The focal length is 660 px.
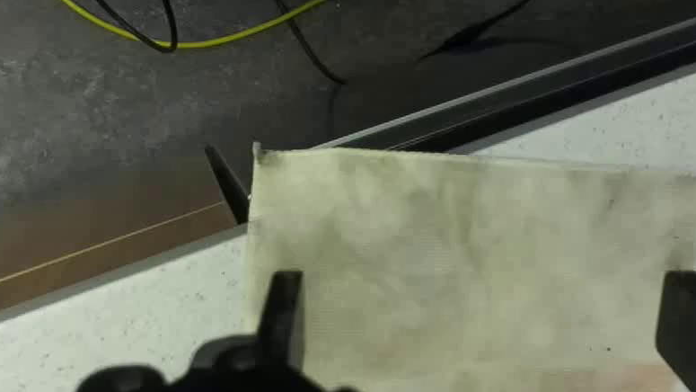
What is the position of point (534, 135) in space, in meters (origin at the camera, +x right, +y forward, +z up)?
(0.108, 0.381, 0.035)

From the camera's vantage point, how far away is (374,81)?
47.22 inches

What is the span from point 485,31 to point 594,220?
35.84 inches

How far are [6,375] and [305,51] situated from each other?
36.96 inches

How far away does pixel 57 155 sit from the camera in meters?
1.14

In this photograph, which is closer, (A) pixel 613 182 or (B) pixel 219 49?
(A) pixel 613 182

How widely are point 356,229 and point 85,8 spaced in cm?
93.2

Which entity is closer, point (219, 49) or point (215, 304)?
point (215, 304)

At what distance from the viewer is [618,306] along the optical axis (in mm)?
414

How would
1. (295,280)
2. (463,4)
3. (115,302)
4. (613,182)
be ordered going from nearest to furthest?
(295,280) → (115,302) → (613,182) → (463,4)

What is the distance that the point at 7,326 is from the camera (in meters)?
0.33

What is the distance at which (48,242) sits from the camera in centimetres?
59.8

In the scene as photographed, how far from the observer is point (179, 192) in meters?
0.64

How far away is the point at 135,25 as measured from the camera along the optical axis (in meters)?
1.13

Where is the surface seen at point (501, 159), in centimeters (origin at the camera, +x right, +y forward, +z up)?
(8.8, 37.7, 2.1)

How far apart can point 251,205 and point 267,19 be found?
2.893ft

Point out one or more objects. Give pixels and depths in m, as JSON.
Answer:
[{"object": "towel", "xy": [457, 235], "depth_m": 0.374}]

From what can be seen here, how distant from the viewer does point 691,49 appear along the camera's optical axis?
430 mm
